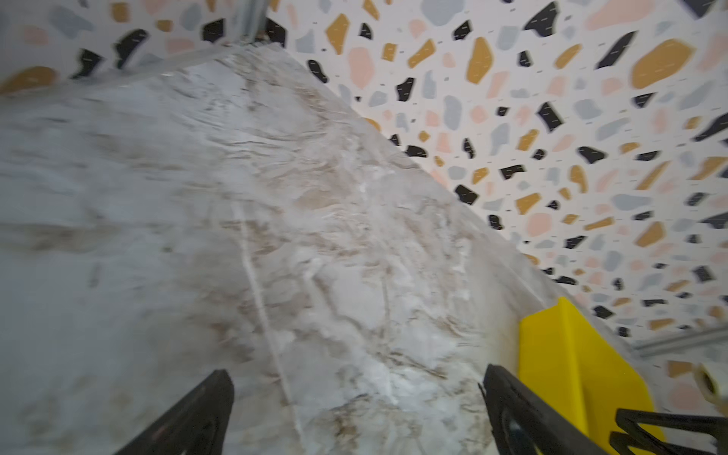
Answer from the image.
[request] Need depth of the bin at 560,355 from the camera. Give it in inches.
[reply] 12.7
[request] Tell me the distance from the camera to the point at 75,251. Give it in inches.
[reply] 6.6
[request] Quick one: depth of the point at 90,378? Give it in inches.
[reply] 5.7
[request] is the point at 246,57 further away than 7 in from cam
Yes or no?
[reply] Yes
[request] Measure the straight-line distance from the bin at 560,355 to the point at 455,39. Give it in inches.
[reply] 18.3
[request] Give me the range from the camera to the point at 129,347. Give it in inches.
[reply] 6.3
[request] how far is the point at 246,57 from the point at 129,347 in real life
Give it in inches.
[reply] 15.6
